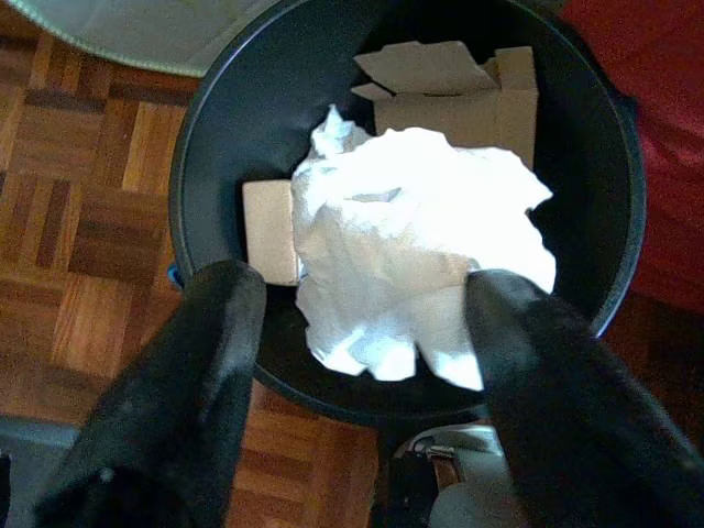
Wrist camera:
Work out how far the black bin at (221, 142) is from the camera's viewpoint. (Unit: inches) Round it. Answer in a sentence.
The z-distance from the camera to the black bin at (221, 142) is 13 in.
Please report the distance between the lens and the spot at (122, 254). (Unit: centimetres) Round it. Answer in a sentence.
The spot at (122, 254) lies at roughly 60 cm from the camera.
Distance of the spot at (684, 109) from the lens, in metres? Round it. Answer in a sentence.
The estimated depth of the spot at (684, 109) from the camera is 0.23 m.
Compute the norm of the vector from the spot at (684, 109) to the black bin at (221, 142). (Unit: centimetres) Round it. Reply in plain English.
Straight-line distance, the spot at (684, 109) to the black bin at (221, 142): 29 cm.
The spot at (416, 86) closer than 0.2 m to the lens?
no
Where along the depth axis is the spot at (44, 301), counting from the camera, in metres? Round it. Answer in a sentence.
The spot at (44, 301) sits 0.61 m from the camera.
